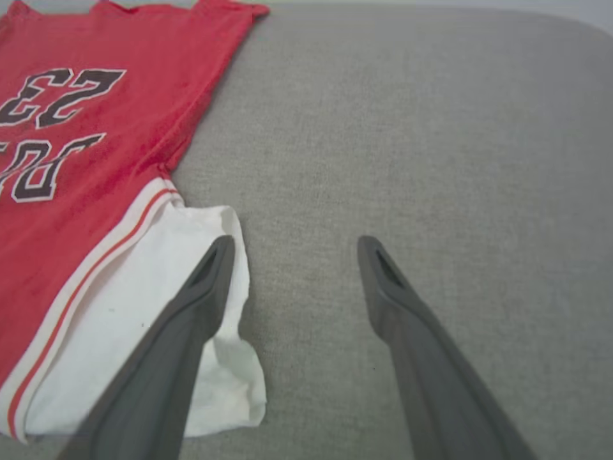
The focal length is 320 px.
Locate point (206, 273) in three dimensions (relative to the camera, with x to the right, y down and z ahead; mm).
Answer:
(-29, 12, 89)

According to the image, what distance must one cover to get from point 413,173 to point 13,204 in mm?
266

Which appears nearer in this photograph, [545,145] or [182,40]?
[545,145]

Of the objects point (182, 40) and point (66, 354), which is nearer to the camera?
point (66, 354)

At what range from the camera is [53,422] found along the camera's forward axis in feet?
0.468

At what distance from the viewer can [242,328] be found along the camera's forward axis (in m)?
0.160

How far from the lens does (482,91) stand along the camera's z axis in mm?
250

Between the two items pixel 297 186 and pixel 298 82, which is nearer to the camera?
pixel 297 186

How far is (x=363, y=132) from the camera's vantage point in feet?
0.730

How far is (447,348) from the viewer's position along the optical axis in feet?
0.225

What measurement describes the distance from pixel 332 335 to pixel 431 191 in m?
0.108

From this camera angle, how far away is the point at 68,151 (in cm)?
21.5

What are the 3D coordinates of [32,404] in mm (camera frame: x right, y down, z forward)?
(-136, 87, 143)

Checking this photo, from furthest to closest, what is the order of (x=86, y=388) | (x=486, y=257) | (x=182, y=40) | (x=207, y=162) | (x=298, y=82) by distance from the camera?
(x=182, y=40)
(x=298, y=82)
(x=207, y=162)
(x=486, y=257)
(x=86, y=388)

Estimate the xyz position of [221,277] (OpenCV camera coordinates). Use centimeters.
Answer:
(-2.5, 1.4, 8.9)

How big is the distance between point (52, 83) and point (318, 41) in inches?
9.88

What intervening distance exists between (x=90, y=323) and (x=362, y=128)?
0.209 m

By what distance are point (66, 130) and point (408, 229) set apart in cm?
26.0

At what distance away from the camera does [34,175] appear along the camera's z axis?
204mm

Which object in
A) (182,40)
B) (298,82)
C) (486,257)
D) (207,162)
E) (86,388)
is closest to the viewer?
(86,388)

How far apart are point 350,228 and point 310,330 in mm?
63

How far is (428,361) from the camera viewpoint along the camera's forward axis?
6.7cm

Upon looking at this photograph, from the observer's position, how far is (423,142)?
0.218 metres
